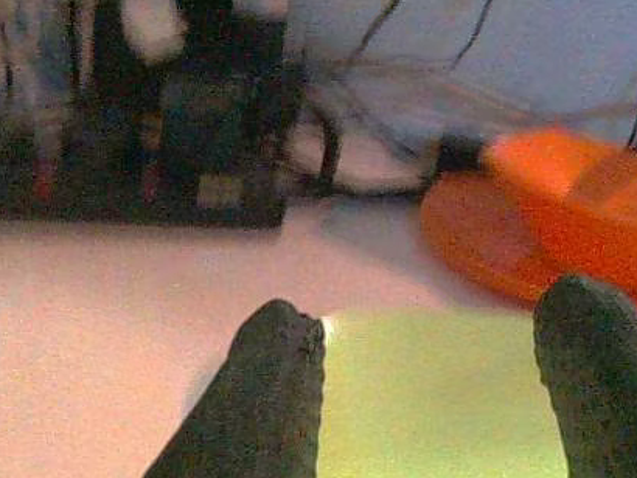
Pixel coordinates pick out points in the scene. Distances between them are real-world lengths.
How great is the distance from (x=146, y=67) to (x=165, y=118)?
0.186 m

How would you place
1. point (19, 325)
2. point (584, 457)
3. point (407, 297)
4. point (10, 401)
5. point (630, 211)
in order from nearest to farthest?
point (584, 457), point (10, 401), point (19, 325), point (407, 297), point (630, 211)

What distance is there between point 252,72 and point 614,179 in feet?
0.963

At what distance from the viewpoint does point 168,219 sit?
36.2cm

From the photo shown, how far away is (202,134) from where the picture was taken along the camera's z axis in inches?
14.00

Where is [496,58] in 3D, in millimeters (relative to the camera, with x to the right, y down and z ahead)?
(156, -158, 549)

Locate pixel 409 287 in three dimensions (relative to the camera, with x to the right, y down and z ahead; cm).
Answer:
(5.0, 2.7, 34.4)

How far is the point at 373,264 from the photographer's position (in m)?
0.366

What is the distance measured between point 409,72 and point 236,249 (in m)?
0.293

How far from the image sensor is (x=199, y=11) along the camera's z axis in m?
0.513

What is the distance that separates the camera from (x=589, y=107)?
530 millimetres

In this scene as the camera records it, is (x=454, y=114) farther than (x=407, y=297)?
Yes

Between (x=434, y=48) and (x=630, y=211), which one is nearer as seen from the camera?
(x=630, y=211)

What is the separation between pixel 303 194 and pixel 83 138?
13.6cm

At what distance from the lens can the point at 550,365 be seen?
9.3 cm

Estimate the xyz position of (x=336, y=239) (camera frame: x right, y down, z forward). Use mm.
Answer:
(12, 1, 392)

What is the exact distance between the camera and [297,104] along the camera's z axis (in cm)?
53.9

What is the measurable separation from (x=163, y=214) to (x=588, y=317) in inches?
11.85

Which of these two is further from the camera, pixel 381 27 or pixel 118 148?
pixel 381 27

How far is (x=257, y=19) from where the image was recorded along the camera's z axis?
522 mm

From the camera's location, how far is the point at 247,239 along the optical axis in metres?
0.378

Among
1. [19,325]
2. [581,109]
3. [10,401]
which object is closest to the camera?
[10,401]

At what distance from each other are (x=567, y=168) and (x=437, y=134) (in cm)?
16.4
